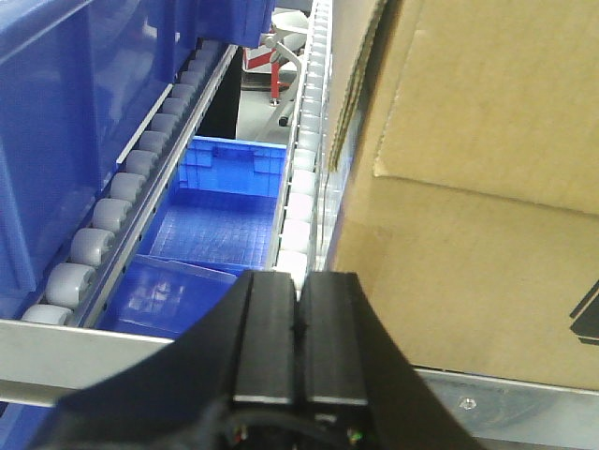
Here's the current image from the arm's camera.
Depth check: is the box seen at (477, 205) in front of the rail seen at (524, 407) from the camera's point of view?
yep
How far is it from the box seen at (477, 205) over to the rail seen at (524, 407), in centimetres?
15.3 centimetres
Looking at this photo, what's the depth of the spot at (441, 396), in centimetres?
25.2 centimetres
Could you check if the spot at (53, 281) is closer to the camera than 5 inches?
nope
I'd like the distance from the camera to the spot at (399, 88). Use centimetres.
15.0 centimetres
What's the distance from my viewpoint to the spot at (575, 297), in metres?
0.209 metres
